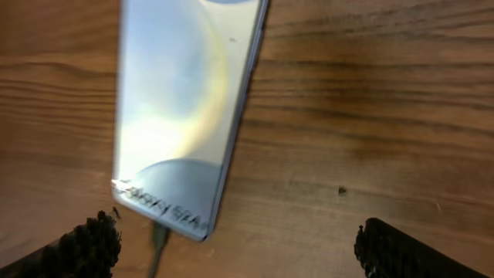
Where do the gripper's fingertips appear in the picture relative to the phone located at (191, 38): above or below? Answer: below
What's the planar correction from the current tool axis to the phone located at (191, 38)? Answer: 1.0 inches left; 2.5 inches up
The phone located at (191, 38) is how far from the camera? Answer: 4.8 inches
